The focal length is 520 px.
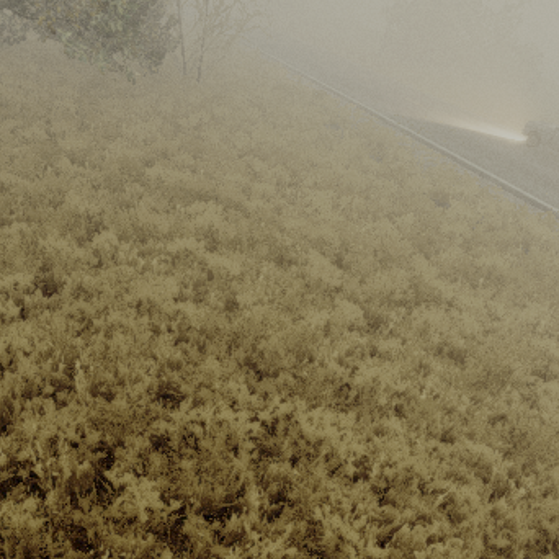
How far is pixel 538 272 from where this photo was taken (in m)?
10.1

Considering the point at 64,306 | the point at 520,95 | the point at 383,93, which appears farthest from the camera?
the point at 520,95

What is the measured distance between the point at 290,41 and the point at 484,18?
13.6 m

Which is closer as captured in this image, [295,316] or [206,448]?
[206,448]

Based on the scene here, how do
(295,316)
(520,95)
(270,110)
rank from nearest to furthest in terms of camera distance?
(295,316) → (270,110) → (520,95)

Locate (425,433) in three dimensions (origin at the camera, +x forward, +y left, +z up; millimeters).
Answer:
(5731, -1615, -1727)

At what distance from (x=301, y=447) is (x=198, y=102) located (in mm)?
13910

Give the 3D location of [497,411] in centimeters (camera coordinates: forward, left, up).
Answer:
(620, -259, -159)

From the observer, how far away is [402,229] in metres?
10.8

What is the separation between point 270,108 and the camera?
18.7m

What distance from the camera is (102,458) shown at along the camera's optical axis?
4700mm

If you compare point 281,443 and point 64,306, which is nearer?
point 281,443

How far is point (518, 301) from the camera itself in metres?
9.06

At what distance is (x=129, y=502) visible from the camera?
163 inches

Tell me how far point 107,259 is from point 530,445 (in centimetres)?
591

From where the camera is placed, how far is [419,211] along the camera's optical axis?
12.1 meters

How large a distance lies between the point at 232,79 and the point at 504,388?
56.8 feet

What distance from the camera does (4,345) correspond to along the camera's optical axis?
513 centimetres

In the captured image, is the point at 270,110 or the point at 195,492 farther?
the point at 270,110
